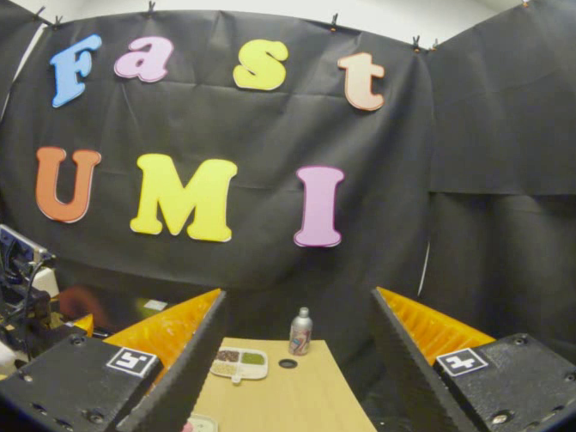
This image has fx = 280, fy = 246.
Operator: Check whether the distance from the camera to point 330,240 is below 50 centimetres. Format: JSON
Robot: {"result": false}
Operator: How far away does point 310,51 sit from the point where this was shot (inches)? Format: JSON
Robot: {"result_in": 36.7}
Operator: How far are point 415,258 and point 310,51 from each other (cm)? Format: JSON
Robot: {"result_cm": 101.6}
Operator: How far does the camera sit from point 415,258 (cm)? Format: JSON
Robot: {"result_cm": 94.1}
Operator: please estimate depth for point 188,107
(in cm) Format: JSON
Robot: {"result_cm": 84.8}
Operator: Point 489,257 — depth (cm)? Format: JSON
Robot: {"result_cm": 64.3}
